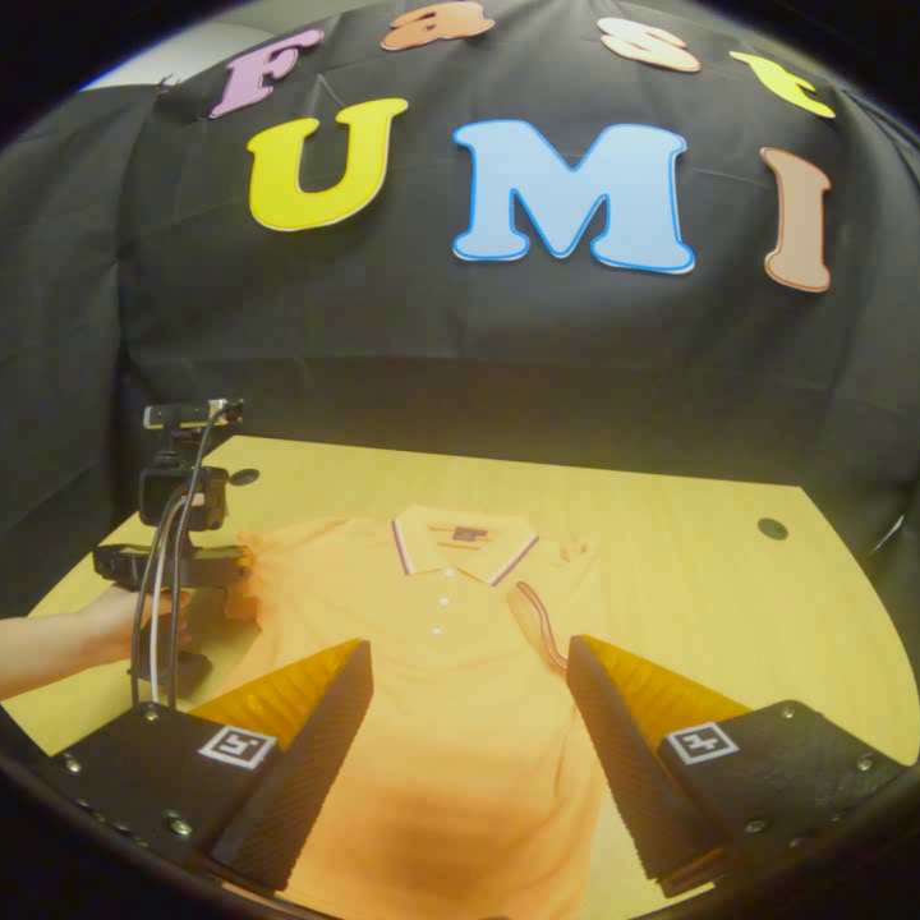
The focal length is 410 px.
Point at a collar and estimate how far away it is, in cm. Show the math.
Location: (498, 538)
Opposite edges: (393, 537), (525, 554)
Apparent size = sqrt((525 - 393)^2 + (554 - 537)^2) = 133 px
True size ≈ 16.1 cm
Distance = focal length * true size / apparent size = 410 * 16.1 / 133 = 49.6 cm
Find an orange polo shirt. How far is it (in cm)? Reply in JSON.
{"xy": [459, 672], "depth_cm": 33.1}
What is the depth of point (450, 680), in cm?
32.3
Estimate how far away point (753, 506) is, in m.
0.55
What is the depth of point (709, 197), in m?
0.40
